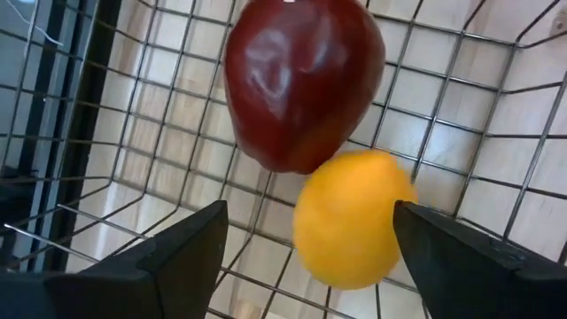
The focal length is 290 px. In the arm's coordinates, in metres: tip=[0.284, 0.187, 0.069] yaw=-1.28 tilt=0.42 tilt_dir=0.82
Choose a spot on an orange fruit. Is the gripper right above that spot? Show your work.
Orange fruit: pixel (345, 242)
Spot straight below the gripper: (318, 204)
Offset right in the picture ≈ 0.012 m
Offset up in the picture ≈ -0.016 m
Picture right, in the arm's axes = (cos(yaw), sin(yaw)) = (cos(-1.28), sin(-1.28)) = (0.287, -0.958)
Picture up, in the arm's axes = (-sin(yaw), cos(yaw)) = (0.958, 0.287)
Move = offset right × picture right + offset up × picture up = 0.012 × (0.287, -0.958) + (-0.016) × (0.958, 0.287) = (-0.012, -0.016) m
Goal = tip + move = (0.284, 0.187) + (-0.012, -0.016) = (0.272, 0.171) m
Length of the move = √((-0.012)² + (-0.016)²) = 0.02000 m
Lined up (within 0.02 m)? 0.02000 ≥ 0.02, so no
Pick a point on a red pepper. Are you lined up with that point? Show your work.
Red pepper: pixel (304, 58)
Spot straight below the gripper: (318, 204)
Offset right in the picture ≈ -0.003 m
Offset up in the picture ≈ 0.059 m
Picture right, in the arm's axes = (cos(yaw), sin(yaw)) = (cos(-1.28), sin(-1.28)) = (0.287, -0.958)
Picture up, in the arm's axes = (-sin(yaw), cos(yaw)) = (0.958, 0.287)
Move = offset right × picture right + offset up × picture up = -0.003 × (0.287, -0.958) + 0.059 × (0.958, 0.287) = (0.056, 0.020) m
Goal = tip + move = (0.284, 0.187) + (0.056, 0.020) = (0.340, 0.207) m
Length of the move = √(0.056² + 0.020²) = 0.059 m
Lined up (within 0.02 m)? 0.059 ≥ 0.02, so no
